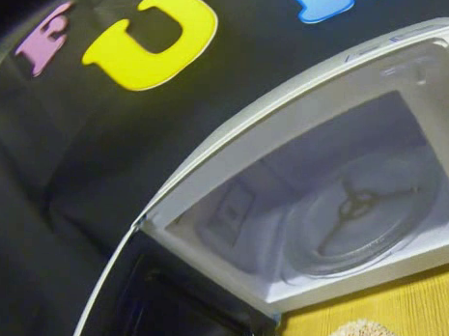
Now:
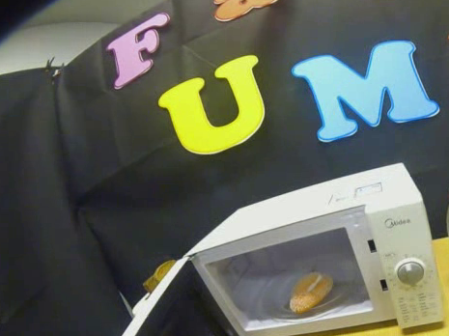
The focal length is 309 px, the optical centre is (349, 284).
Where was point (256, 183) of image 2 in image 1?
[240, 94]
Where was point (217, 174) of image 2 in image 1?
[187, 104]
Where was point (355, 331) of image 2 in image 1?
[442, 273]
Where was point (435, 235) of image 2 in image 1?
out of view
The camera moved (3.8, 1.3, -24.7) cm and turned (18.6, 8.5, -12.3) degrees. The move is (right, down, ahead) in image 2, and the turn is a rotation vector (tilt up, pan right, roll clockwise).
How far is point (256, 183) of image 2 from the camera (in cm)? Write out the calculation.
Match in image 1: (240, 94)
Lens distortion: too large to triangulate
Estimated depth ≈ 80.8 cm
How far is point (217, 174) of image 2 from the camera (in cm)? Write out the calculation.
Match in image 1: (187, 104)
Lens distortion: too large to triangulate
Estimated depth ≈ 78.8 cm
